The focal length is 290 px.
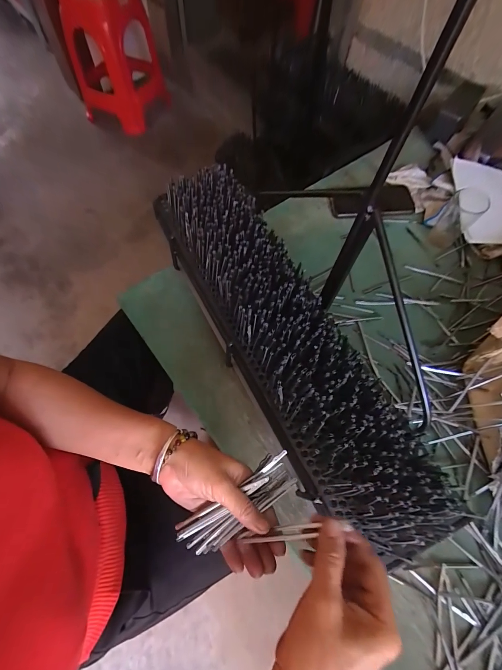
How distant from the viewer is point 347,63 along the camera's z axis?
1.07 m

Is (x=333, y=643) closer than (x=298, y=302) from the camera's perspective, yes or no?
Yes

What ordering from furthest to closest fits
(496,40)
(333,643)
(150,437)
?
1. (496,40)
2. (150,437)
3. (333,643)

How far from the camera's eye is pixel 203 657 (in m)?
0.68

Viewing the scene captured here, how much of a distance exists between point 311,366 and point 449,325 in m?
0.33

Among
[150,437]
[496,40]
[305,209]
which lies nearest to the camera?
[150,437]

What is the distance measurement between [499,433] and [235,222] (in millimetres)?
466

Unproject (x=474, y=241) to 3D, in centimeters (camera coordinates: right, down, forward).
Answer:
(40.5, -16.0, 61.0)

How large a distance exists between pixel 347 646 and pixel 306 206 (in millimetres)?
671

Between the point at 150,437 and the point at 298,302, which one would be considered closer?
the point at 150,437

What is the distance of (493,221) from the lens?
629 mm

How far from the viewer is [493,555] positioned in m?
0.36

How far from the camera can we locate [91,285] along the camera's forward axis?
117.9 centimetres

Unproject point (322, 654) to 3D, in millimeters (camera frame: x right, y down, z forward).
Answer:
(47, 212, 167)

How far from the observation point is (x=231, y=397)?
0.44 meters

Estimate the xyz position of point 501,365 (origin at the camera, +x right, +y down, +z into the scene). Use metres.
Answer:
(0.357, 0.053, 0.454)

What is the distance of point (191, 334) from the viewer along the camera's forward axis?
19.37 inches

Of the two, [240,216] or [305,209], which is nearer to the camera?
[240,216]

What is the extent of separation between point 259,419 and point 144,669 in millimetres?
907

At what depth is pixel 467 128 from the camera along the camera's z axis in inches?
32.60

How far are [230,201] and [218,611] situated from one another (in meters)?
1.06

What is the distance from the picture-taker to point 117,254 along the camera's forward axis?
4.265 ft

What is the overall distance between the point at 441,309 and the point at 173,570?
0.60 meters
